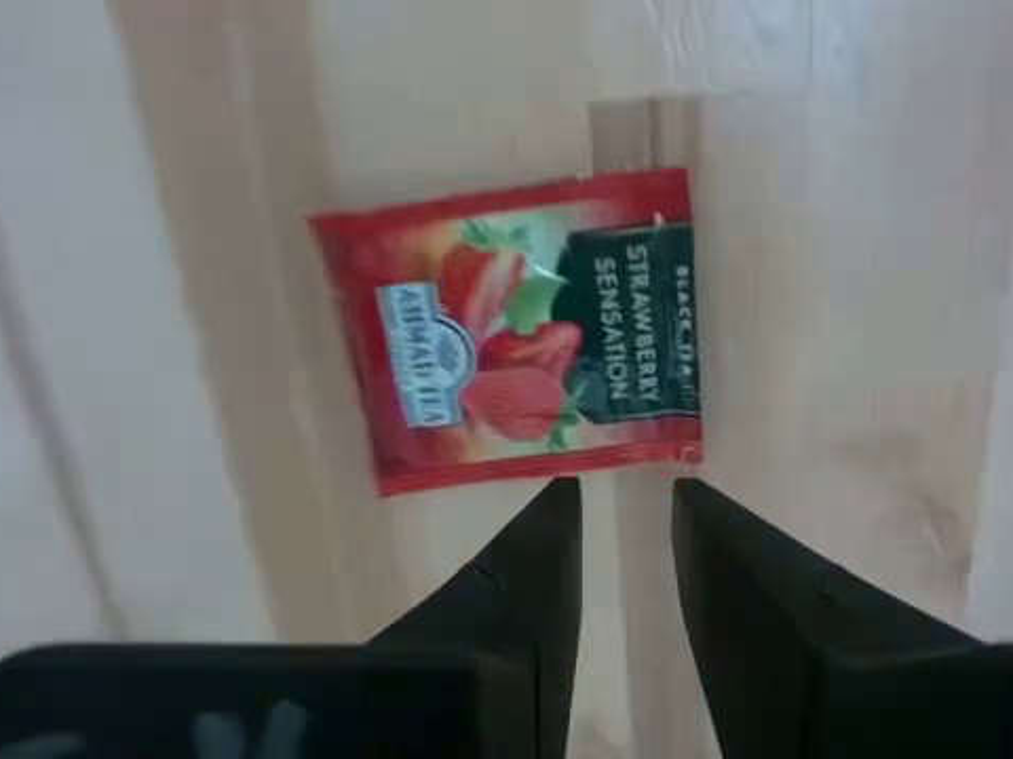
the strawberry tea sachet at [513, 292] z distance from camera ... 15 centimetres
grip width for the strawberry tea sachet at [513, 292] ... 7 centimetres
